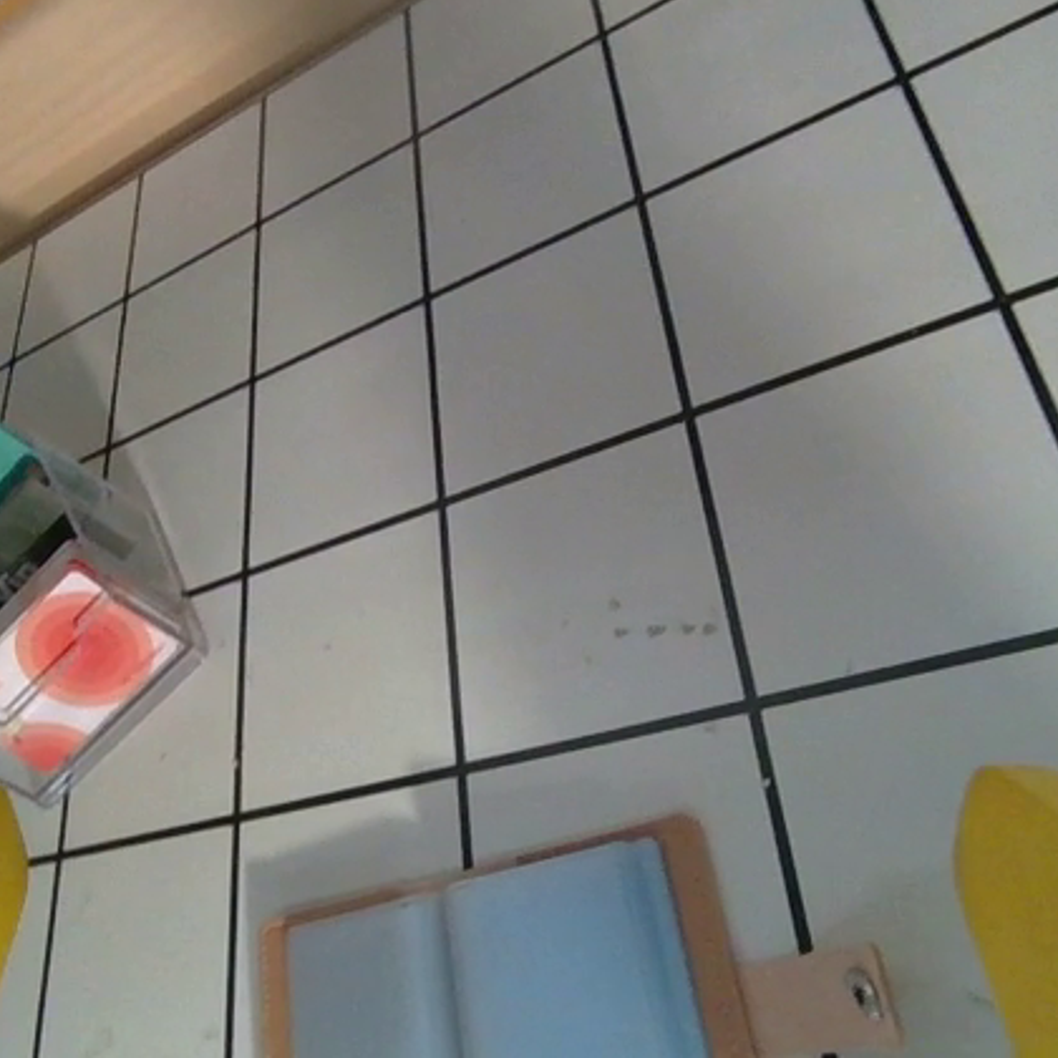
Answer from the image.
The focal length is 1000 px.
I'd like to know the width of the red circle located at (84,643). I need it in centimetres. Number only.
5.1
